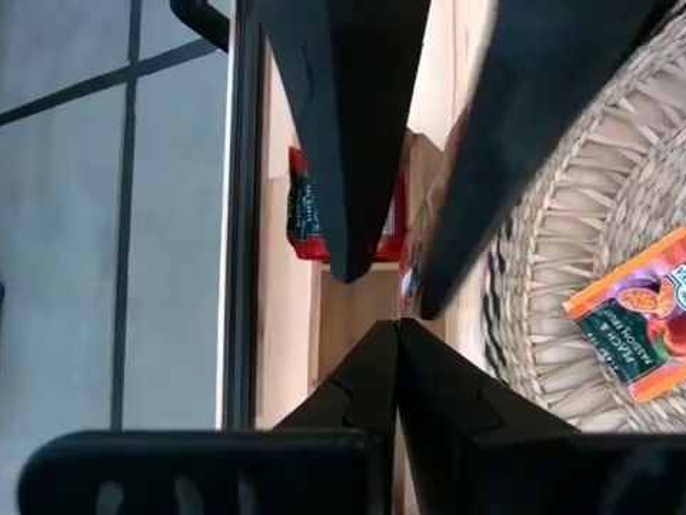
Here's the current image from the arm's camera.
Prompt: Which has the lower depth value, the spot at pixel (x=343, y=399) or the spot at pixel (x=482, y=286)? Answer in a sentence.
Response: The spot at pixel (x=343, y=399) is closer.

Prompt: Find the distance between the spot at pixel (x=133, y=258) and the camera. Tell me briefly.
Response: Depth: 183 centimetres.

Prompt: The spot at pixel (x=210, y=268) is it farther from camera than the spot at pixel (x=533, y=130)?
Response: yep

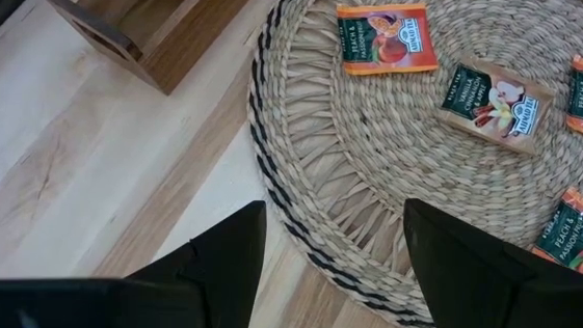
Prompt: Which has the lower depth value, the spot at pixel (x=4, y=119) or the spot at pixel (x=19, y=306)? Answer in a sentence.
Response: The spot at pixel (x=19, y=306) is closer.

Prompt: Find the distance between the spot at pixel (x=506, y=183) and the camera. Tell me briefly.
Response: Depth: 24 centimetres.

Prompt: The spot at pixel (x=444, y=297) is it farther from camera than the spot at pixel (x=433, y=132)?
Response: nope

